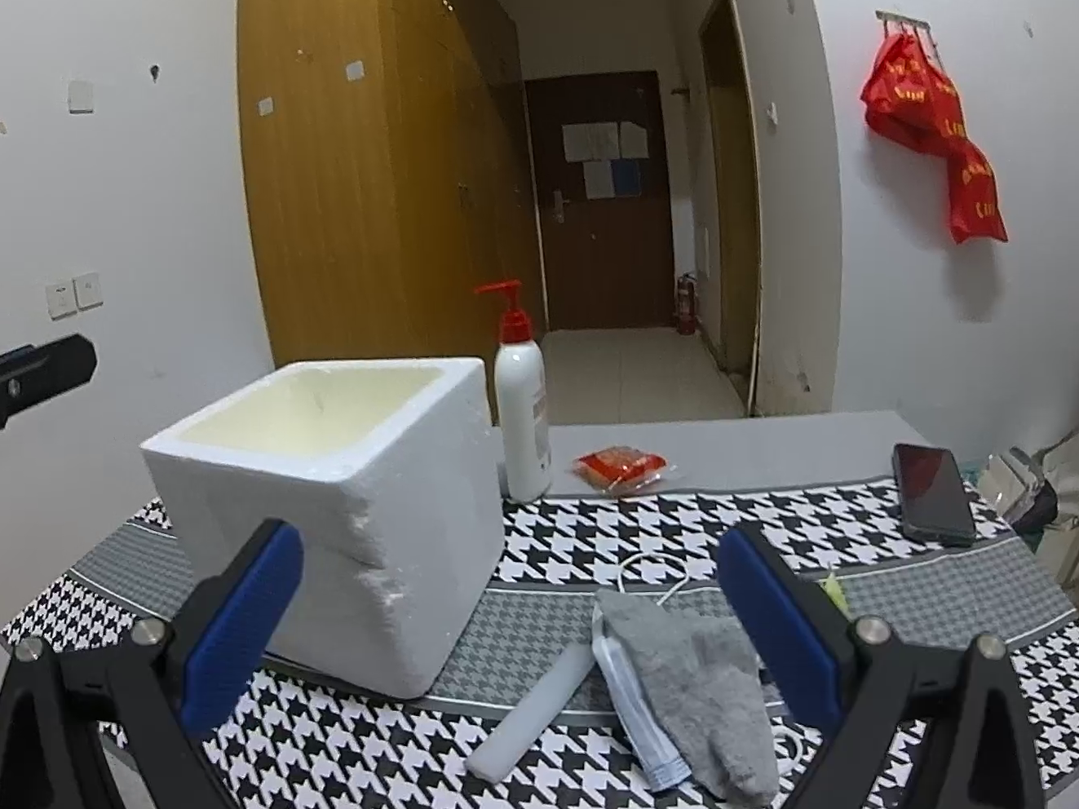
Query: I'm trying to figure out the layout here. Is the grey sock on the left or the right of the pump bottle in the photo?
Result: Right.
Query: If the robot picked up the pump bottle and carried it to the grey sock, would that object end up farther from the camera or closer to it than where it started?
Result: Closer.
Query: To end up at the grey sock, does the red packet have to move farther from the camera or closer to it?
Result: Closer.
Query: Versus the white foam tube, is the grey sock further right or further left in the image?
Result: Right.
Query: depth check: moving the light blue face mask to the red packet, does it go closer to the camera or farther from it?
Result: Farther.
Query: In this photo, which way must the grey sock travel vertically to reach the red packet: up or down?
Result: Up.
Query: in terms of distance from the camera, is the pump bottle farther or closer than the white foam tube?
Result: Farther.
